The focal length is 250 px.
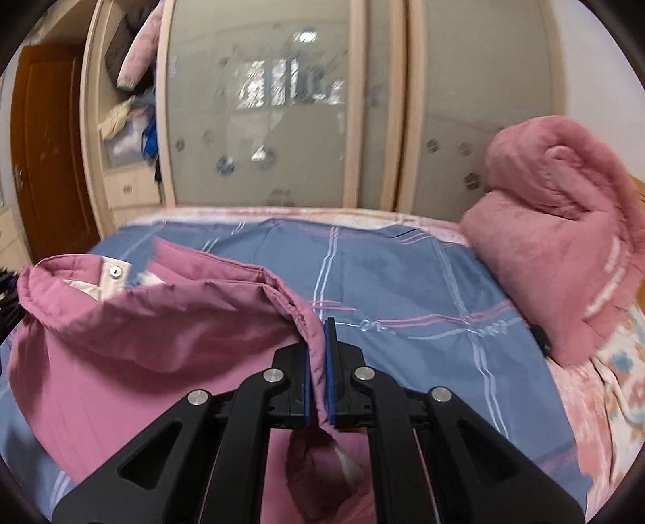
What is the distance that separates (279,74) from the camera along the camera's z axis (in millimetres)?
676

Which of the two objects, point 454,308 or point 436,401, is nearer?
point 436,401

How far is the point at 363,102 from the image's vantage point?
2.366 feet

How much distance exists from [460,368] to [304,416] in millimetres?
378

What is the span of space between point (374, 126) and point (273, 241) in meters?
0.557

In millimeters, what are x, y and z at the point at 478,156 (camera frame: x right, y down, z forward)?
(633, -424, 771)

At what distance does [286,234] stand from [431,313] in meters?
0.439

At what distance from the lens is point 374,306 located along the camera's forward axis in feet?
1.546

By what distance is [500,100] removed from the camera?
62.3 cm

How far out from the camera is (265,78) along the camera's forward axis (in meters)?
0.684

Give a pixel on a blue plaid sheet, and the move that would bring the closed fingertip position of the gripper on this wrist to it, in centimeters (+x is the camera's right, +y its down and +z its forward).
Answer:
(403, 290), offset (18.1, 2.3, 38.5)

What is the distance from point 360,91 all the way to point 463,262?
0.642 metres

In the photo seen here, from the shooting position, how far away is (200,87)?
2.263 feet

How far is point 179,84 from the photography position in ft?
2.209

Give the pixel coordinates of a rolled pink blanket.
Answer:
(564,225)

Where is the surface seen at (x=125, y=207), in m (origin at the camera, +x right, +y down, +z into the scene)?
(-1.052, -0.302, 1.024)

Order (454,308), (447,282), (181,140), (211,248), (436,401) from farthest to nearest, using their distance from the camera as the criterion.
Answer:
(181,140) > (211,248) > (447,282) > (454,308) > (436,401)

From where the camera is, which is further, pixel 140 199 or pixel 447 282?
pixel 140 199

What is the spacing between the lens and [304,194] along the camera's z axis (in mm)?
920
